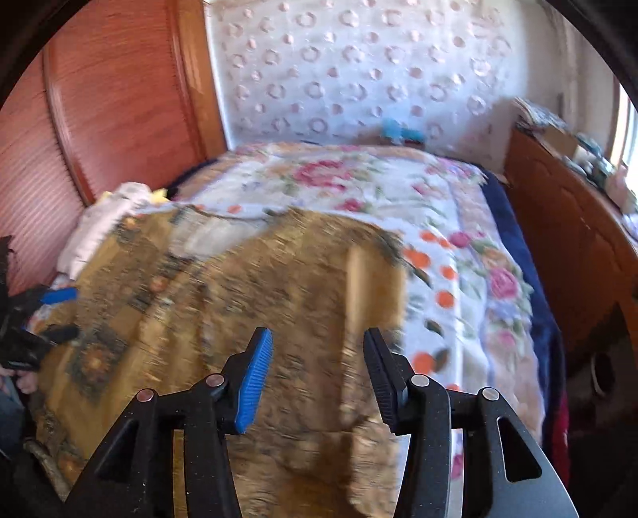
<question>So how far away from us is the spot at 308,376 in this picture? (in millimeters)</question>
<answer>169 mm.</answer>
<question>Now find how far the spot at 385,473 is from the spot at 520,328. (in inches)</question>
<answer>21.3 in.</answer>
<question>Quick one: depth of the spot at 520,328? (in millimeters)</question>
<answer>425 mm.</answer>
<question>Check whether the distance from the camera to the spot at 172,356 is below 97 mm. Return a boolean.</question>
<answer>False</answer>
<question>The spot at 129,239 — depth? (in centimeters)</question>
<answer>31.1 cm.</answer>
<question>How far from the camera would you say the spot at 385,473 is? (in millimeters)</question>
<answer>108 mm.</answer>
